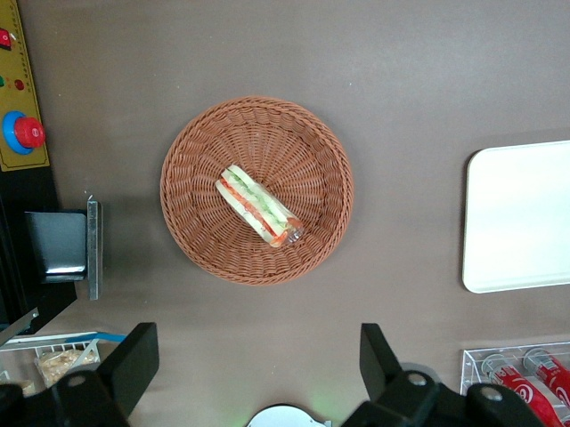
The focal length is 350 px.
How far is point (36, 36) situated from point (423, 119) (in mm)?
601

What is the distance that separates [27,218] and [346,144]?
1.610 ft

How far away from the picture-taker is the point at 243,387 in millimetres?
687

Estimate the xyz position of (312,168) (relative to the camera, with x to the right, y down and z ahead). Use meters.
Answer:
(0.040, -0.079, 0.554)

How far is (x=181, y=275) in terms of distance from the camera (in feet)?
2.020

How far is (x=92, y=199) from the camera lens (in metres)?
0.547

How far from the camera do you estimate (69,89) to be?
0.526m

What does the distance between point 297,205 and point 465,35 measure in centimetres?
36.6

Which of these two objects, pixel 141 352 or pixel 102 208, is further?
pixel 102 208

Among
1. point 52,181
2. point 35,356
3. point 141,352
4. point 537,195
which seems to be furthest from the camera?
point 35,356

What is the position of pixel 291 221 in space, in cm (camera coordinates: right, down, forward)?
(0.6, 0.5, 47.8)

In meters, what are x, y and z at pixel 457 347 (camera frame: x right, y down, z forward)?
(0.335, 0.255, 0.678)

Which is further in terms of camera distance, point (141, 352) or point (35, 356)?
point (35, 356)

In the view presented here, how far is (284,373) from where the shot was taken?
681mm

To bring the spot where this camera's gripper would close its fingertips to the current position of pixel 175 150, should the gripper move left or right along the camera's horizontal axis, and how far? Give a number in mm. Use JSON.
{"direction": "left", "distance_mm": 150}

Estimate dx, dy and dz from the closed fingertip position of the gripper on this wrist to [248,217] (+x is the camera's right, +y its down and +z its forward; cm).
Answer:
(-4.2, -5.3, 32.4)

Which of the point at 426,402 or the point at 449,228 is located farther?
the point at 449,228

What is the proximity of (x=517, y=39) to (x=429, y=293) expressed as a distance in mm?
439

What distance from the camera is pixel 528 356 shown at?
0.678 meters

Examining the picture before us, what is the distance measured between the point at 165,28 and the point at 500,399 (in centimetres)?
58.2

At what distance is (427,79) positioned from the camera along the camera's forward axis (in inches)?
21.21

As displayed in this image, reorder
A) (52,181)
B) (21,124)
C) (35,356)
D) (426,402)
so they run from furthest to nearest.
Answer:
1. (35,356)
2. (52,181)
3. (21,124)
4. (426,402)

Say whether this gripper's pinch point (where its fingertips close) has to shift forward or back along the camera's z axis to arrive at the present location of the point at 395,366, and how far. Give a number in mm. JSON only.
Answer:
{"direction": "back", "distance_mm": 49}

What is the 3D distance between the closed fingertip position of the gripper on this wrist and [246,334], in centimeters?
52.2

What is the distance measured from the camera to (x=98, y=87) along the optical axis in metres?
0.527

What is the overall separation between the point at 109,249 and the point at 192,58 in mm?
349

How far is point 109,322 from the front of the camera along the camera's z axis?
0.636 m
